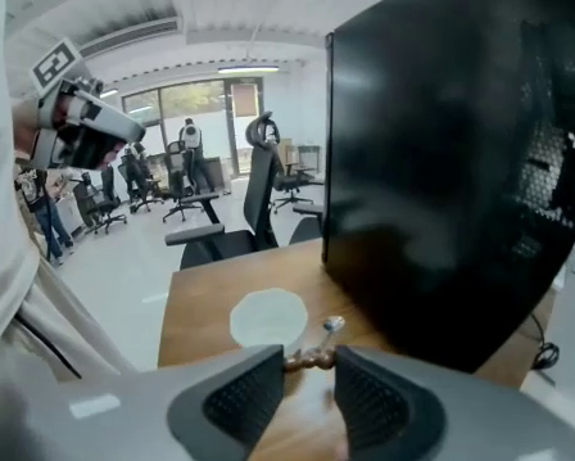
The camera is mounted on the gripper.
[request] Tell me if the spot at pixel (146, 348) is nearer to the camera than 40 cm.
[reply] no
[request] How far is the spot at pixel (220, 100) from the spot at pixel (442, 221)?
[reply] I'd say 542.0 cm.
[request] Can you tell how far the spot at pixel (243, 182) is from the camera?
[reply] The depth is 465.9 cm.
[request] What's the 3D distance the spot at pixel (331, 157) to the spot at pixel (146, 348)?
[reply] That's roughly 153.1 cm.
